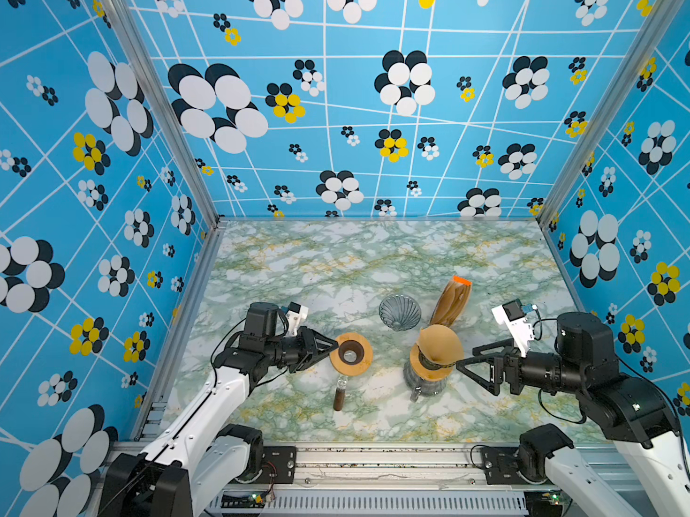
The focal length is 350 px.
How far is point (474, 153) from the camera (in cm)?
107.2
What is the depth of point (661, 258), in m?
0.781
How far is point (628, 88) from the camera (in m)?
0.867
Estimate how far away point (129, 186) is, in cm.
82.6
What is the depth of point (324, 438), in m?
0.791
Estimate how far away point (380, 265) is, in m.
1.101
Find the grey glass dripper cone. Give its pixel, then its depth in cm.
(398, 312), 95.2 cm
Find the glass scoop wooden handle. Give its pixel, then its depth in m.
(338, 403), 0.795 m
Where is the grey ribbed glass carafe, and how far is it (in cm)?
(417, 385), 79.5 cm
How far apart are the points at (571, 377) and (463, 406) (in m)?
0.364
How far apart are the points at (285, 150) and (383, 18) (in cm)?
45.1
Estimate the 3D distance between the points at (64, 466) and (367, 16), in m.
1.120
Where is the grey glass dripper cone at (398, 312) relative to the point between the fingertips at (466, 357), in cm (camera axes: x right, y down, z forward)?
-9.0, -3.0, 30.5
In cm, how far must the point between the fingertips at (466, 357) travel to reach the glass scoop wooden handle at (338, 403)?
32.5
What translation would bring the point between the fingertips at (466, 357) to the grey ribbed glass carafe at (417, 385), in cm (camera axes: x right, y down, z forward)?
-6.5, 11.1, 14.8
